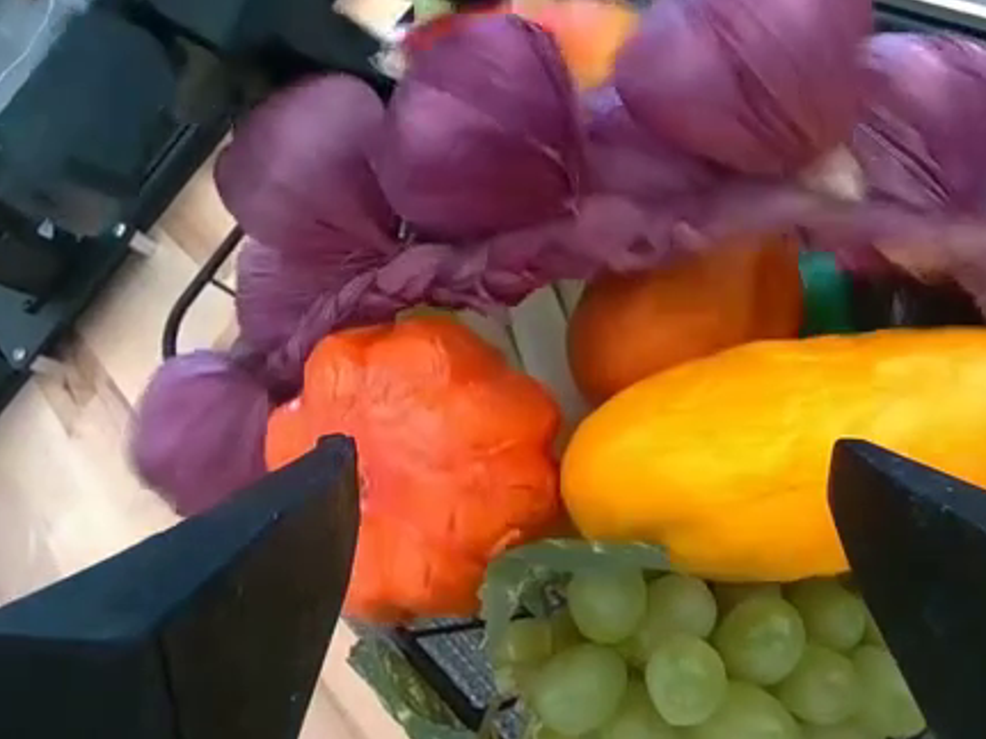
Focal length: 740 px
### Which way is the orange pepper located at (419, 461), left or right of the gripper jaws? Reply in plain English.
left

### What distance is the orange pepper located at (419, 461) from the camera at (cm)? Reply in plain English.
Maybe 16.5 centimeters.

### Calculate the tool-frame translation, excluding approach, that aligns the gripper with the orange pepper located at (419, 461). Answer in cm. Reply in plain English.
Move the gripper 3.6 centimeters left and 2.8 centimeters down.

